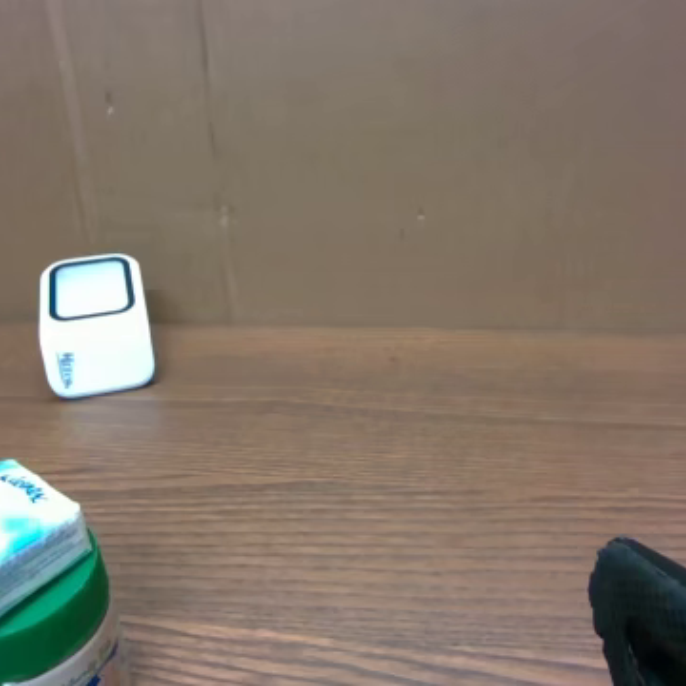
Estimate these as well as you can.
the container at x=56, y=645 lateral side relative to the gripper: Left.
Up/down (gripper camera) from the gripper's centerline to the container at x=56, y=645: Down.
remaining stroke from the gripper tips to the container at x=56, y=645: 3.3 inches.
